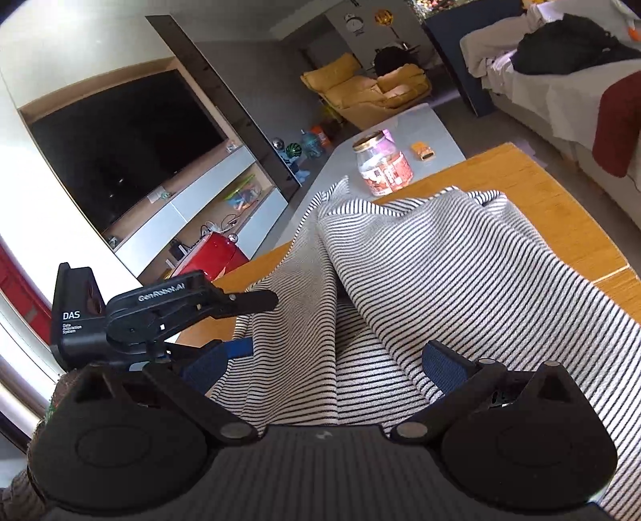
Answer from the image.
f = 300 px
what is distance of the spot at (305, 392) to the camera
Answer in cm. Answer: about 16.9 centimetres
Would you say the spot at (223, 122) is behind the spot at (266, 443), depth-wise, from the camera's view? Reply YES or NO. Answer: YES
Find out if the spot at (172, 245) is farther than 500 centimetres from the camera
Reply YES or NO. Answer: NO
distance from camera to the spot at (93, 346)? Answer in cm. Answer: about 15.4 centimetres
Say which is more distant from the camera: the spot at (534, 84) or the spot at (527, 150). Answer: the spot at (527, 150)
